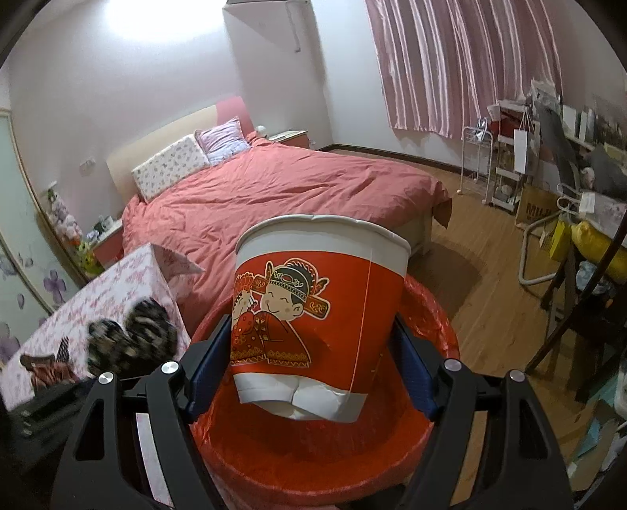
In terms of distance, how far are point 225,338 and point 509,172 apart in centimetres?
186.2

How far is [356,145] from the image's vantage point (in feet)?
9.053

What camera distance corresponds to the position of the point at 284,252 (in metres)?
0.095

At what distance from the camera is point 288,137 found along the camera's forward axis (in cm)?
220.4

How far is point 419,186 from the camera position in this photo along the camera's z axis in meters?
0.932

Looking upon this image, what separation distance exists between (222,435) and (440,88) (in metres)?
2.356

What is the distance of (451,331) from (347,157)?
1310 millimetres

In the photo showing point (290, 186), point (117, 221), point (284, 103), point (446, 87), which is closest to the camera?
point (290, 186)

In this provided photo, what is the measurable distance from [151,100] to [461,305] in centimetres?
276.8

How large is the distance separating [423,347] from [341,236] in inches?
2.12

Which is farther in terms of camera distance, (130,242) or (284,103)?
(284,103)

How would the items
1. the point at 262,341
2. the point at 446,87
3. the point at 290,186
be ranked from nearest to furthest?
1. the point at 262,341
2. the point at 290,186
3. the point at 446,87

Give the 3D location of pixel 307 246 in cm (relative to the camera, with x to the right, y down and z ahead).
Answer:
(-0.2, -0.3, 9.3)

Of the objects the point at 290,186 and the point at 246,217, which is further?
the point at 290,186

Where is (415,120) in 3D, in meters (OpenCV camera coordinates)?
(0.970, -1.270, 1.909)

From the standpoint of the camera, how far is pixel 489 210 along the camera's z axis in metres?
1.401

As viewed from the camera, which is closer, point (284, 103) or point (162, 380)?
point (162, 380)

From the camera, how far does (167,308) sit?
0.331m

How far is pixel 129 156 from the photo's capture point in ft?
5.144

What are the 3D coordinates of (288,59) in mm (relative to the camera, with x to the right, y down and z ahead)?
(-279, -2234, 2123)

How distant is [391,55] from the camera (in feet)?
5.333

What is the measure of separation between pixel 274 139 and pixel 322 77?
4.009 ft

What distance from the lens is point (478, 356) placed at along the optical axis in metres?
0.738
